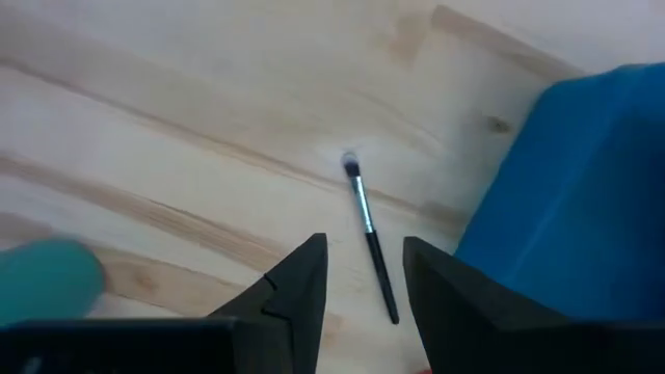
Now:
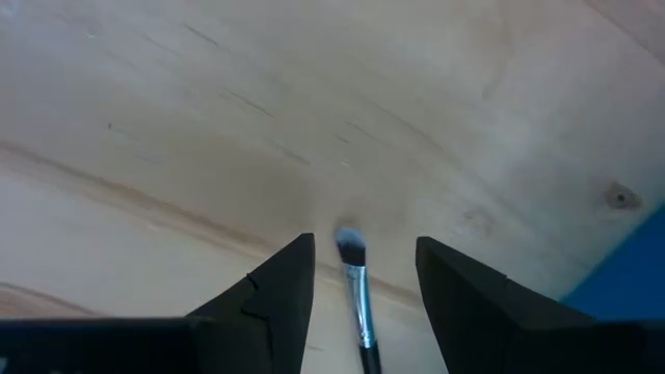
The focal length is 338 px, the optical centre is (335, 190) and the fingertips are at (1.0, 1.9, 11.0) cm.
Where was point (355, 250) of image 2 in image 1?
[353, 167]
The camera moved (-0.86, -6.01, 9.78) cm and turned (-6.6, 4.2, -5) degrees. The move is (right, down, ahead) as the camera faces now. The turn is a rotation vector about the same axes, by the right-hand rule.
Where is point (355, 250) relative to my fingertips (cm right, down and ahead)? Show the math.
Same point in image 1: (353, 167)
Lens distortion: small
Without the rotation = (353, 167) rotated by (6.6, -4.2, 5) degrees = (332, 128)
Shift in y = 128 - 250 = -122 px
Pixels from centre = 128 - 190 = -62 px
Depth = (focal length * move down - pixels from centre * move ahead) / shift = (338 * (-6.01) - (-62) * 9.78) / (-122) = (-2031.38 - (-606.36)) / (-122) = -1425.02 / (-122) = 11.7 cm
Right of the camera = (x - centre x) * depth / focal length = (355 - 335) * 11.7 / 338 = 0.7 cm
Down from the camera = (y - centre y) * depth / focal length = (250 - 190) * 11.7 / 338 = 2.1 cm
Offset = (right, down, depth) - fingertips = (0.7, 2.1, 11.7) - (1.0, 1.9, 11.0) = (-0.3, 0.2, 0.7) cm
Between the fingers? maybe
